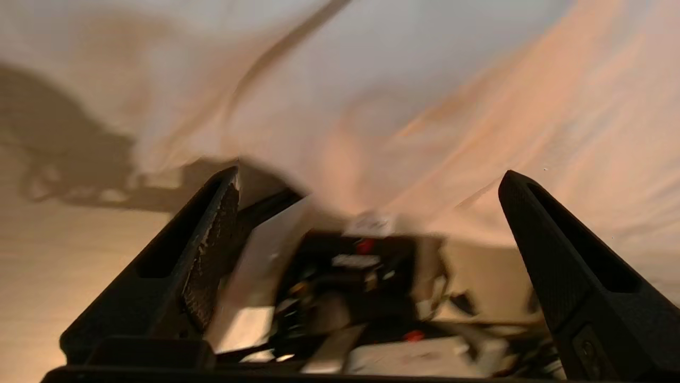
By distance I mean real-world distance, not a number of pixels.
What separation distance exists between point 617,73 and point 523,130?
0.277 ft

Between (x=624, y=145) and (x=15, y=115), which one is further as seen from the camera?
(x=15, y=115)

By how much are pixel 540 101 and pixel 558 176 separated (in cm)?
9.5

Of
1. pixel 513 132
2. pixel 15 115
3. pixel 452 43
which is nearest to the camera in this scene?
pixel 452 43

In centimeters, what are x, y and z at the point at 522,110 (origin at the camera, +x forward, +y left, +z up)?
(26.6, -14.0, 6.6)

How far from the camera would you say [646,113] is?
318 mm

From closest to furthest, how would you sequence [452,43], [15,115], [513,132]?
[452,43], [513,132], [15,115]

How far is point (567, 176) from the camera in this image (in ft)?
1.07

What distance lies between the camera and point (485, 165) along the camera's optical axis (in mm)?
298

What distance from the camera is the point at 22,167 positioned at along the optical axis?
68.1cm

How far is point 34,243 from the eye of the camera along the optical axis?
0.74m

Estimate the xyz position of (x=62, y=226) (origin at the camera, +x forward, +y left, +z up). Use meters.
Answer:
(0.747, 0.606, -0.066)

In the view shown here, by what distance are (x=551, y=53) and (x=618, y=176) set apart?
208mm

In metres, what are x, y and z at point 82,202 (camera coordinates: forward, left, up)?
(0.743, 0.559, -0.015)

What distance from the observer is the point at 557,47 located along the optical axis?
23.6cm

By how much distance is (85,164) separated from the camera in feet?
2.35

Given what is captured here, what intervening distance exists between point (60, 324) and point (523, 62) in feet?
3.56

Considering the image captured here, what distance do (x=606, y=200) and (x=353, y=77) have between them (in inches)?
13.92

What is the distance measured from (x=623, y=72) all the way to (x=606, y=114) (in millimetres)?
35

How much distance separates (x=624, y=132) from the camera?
32.2 cm

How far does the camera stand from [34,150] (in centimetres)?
67.8

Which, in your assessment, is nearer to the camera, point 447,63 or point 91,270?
point 447,63

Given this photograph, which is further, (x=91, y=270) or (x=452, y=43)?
(x=91, y=270)
